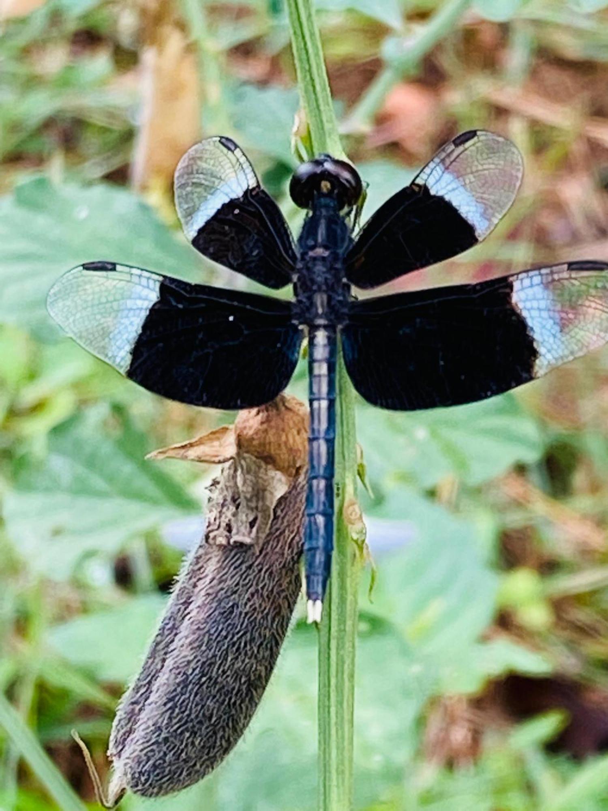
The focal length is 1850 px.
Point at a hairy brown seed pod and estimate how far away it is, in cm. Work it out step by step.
Position in the image: (221, 609)
Edge pixels: (156, 794), (292, 398)
Apparent size = √((292 - 156)² + (794 - 398)²) = 419 px
Real size ≈ 3.0 cm
Distance from the camera = focal length × real size / apparent size = 1850 × 3.0 / 419 = 13.2 cm
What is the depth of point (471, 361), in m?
0.151
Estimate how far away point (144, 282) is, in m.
0.153
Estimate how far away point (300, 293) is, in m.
0.154
